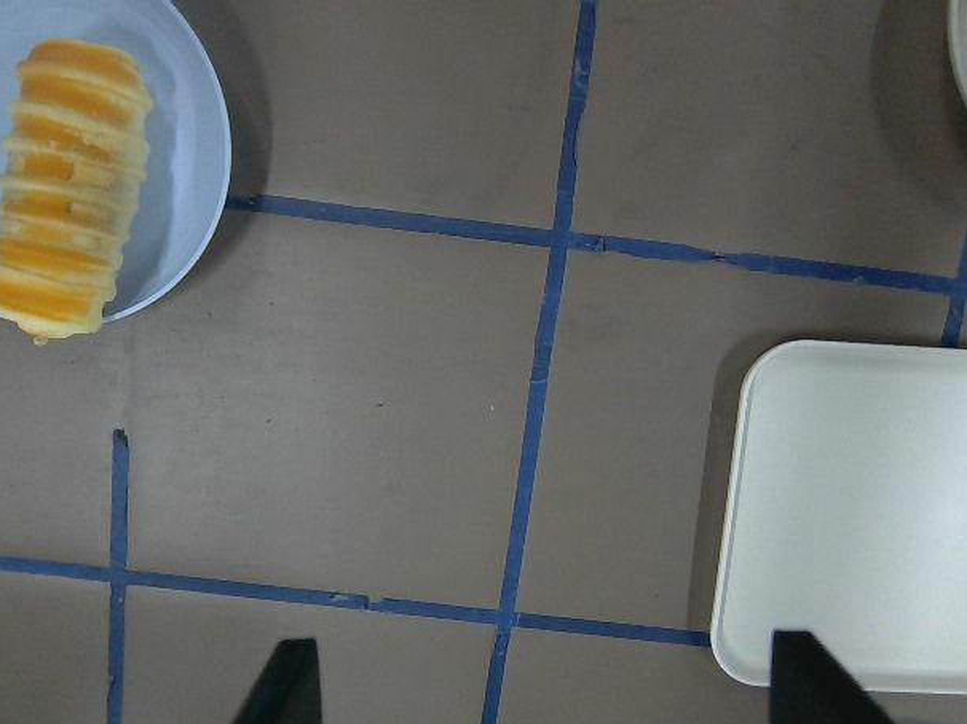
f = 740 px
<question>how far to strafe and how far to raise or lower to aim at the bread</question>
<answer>It needs 0.218 m to the left and 0.151 m up.</answer>
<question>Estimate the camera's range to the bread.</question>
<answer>Looks like 0.371 m.</answer>
